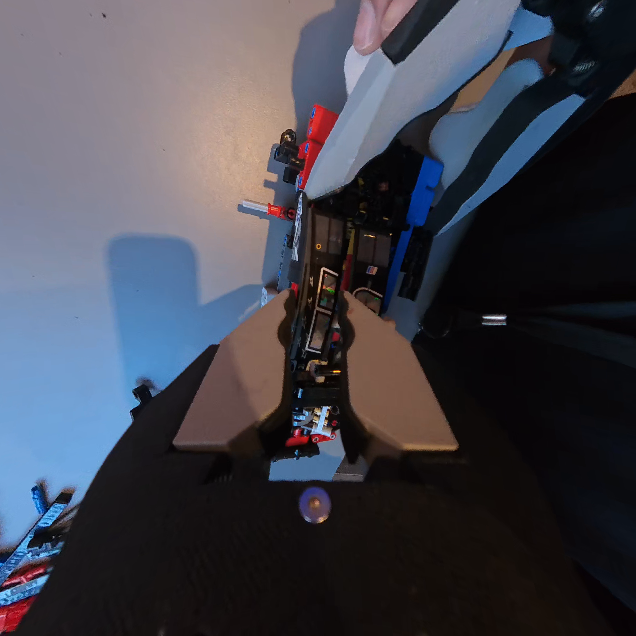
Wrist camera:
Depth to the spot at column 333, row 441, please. That's 28.2 cm.
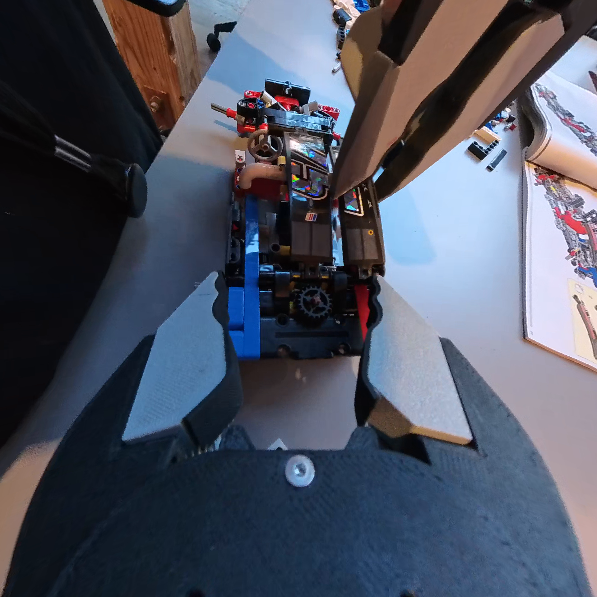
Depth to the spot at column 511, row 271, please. That's 24.7 cm.
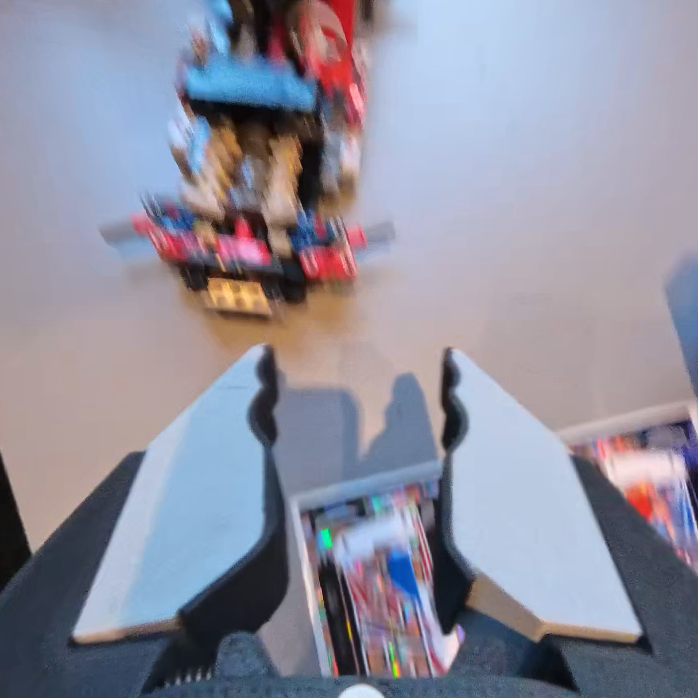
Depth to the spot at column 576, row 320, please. That's 22.6 cm.
